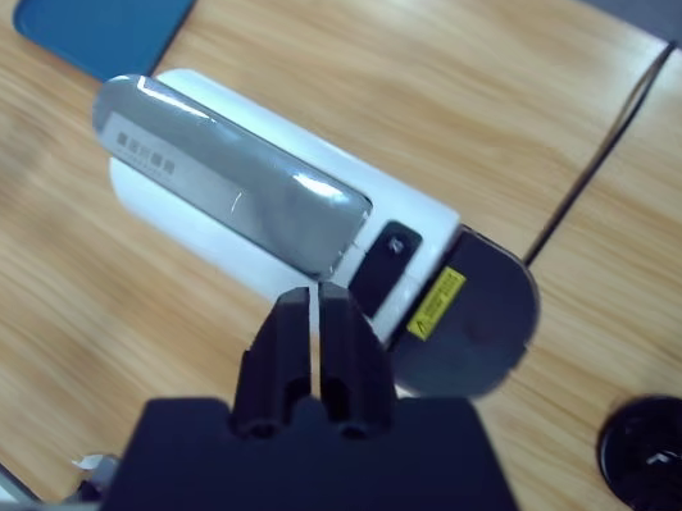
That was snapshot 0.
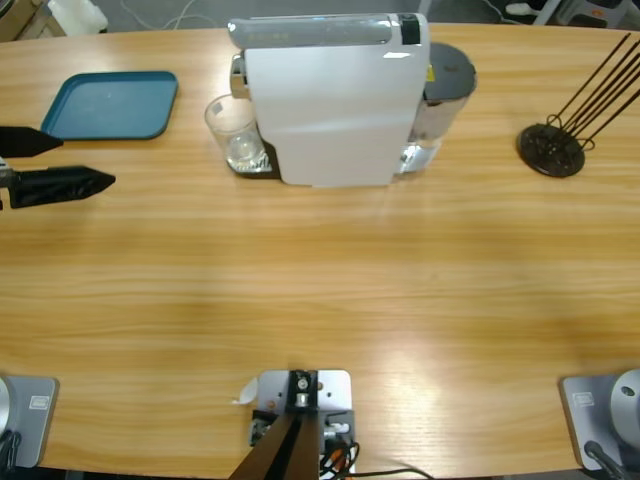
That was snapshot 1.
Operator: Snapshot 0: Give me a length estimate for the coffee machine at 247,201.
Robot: about 0.284 m
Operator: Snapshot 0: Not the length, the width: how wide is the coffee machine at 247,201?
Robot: about 0.091 m
